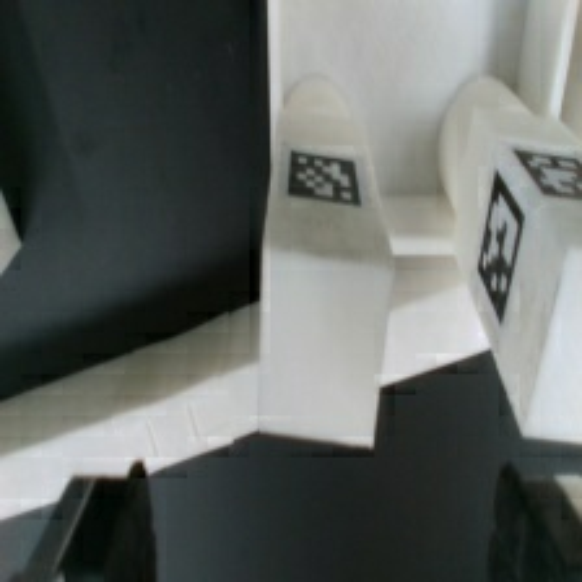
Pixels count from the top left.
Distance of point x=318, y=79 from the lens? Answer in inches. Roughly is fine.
~6 inches
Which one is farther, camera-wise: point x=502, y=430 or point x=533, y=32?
Point x=502, y=430
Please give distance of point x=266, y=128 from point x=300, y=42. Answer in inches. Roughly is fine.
~1 inch
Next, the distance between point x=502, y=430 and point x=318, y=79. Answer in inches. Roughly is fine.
~6 inches
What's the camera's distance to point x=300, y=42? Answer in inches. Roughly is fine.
~6 inches
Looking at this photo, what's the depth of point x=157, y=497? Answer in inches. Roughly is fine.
~9 inches
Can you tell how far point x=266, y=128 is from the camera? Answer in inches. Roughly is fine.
~7 inches
